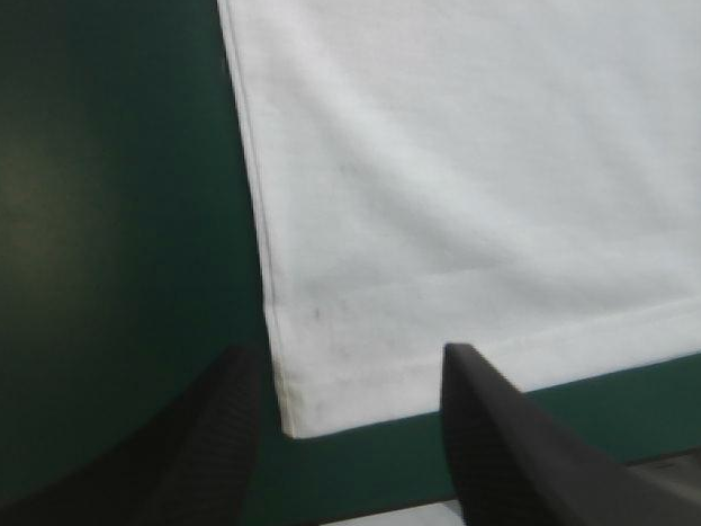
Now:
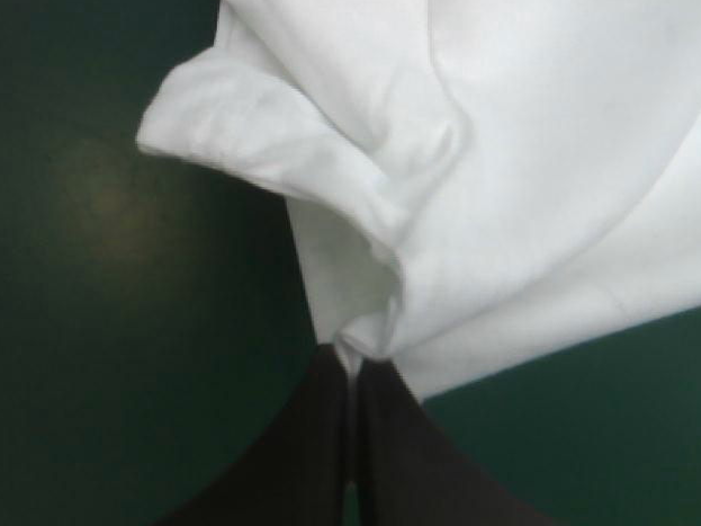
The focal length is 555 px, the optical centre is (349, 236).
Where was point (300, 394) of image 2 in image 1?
on the gripper
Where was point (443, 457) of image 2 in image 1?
on the gripper
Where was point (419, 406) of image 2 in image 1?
on the gripper
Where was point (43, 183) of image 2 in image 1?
out of view
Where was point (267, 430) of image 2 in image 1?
on the gripper
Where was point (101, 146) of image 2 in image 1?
out of view
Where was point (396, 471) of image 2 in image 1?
on the gripper
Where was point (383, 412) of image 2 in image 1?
on the gripper
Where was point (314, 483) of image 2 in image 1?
on the gripper
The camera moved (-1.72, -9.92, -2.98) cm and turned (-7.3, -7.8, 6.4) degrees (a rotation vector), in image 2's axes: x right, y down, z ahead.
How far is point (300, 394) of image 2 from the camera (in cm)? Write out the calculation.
Same point in image 1: it moves with the camera, so can't triangulate
Depth: about 9.3 cm
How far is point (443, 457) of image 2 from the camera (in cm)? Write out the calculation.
Same point in image 1: it moves with the camera, so can't triangulate
Depth: about 7.5 cm
